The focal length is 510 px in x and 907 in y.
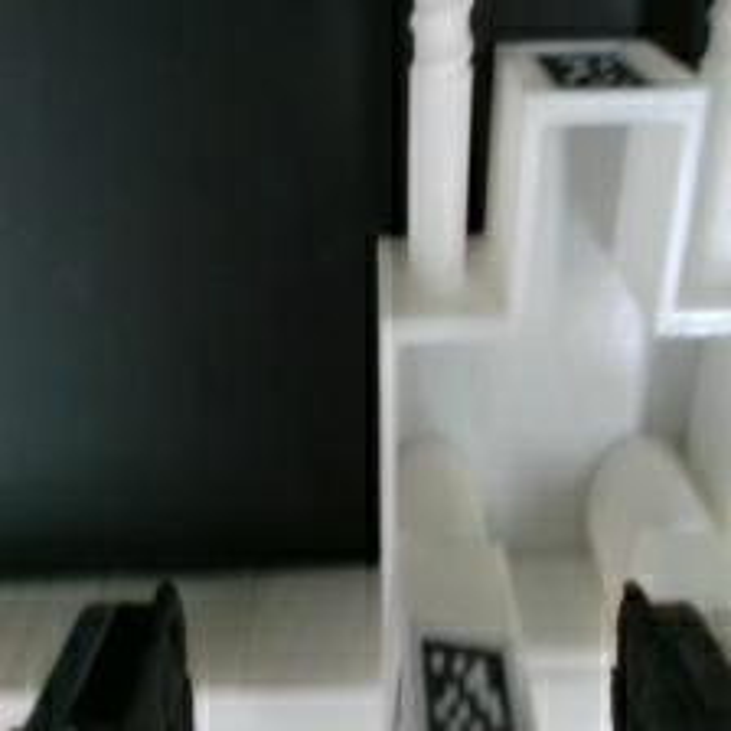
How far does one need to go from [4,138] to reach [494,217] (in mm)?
136

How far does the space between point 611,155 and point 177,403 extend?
136 mm

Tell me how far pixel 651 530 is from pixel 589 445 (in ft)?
0.09

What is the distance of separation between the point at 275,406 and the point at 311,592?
42 millimetres

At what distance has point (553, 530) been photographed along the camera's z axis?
0.587 feet

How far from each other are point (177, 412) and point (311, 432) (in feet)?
0.14

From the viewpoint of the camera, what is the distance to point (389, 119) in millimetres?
141

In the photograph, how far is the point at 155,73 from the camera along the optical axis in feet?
0.45

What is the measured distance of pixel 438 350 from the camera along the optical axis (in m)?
0.16

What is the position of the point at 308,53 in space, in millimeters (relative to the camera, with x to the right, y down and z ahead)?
(-16, -45, 136)

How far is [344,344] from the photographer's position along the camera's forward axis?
6.30 inches

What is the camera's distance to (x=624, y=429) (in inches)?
6.59

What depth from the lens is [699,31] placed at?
132 mm

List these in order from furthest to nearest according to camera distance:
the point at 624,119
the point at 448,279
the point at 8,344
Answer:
the point at 8,344 > the point at 448,279 > the point at 624,119

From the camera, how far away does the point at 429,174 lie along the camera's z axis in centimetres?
12.6

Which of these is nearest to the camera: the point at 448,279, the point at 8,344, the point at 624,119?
the point at 624,119

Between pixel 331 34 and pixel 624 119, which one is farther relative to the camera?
pixel 331 34

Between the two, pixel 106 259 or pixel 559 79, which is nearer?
pixel 559 79

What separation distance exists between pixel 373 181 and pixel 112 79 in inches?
2.80

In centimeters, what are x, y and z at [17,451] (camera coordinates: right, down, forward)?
(-11.6, 1.7, 17.0)

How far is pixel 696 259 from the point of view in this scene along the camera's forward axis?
13.3 centimetres

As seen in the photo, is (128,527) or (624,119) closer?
(624,119)

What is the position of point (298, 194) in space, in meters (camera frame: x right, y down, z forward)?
(-0.021, -0.027, 0.147)
